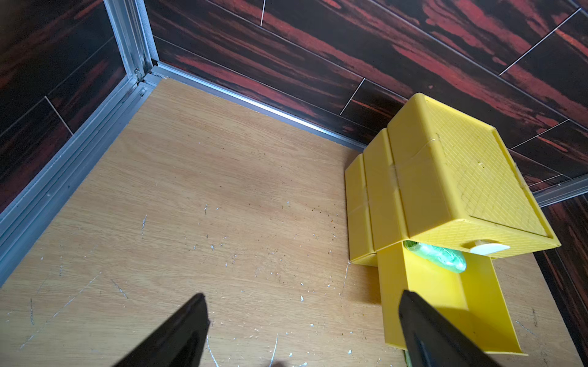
To bring the tool in line with the green plastic roll at column 448, row 257, nudge it right.
The forward offset of the green plastic roll at column 448, row 257 from the gripper's fingertips along the gripper's axis is 7.3 inches.
